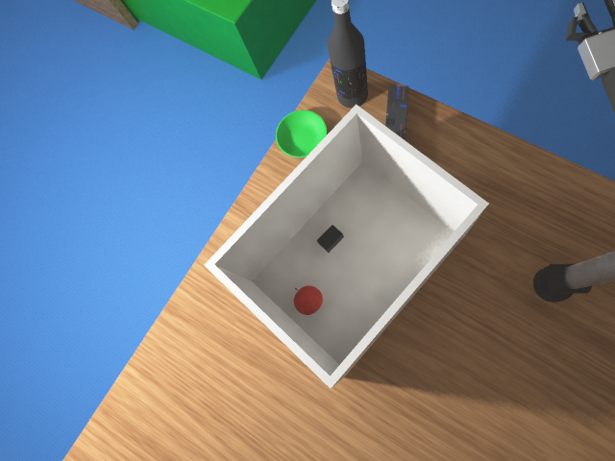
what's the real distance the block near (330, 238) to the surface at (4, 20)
Just about 235.4 cm.
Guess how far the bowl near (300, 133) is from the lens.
Estimated at 103.7 cm.
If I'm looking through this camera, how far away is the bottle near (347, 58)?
Looks like 85.5 cm.
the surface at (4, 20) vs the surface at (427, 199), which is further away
The farther one is the surface at (4, 20).
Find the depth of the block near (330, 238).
92.8 cm, roughly.
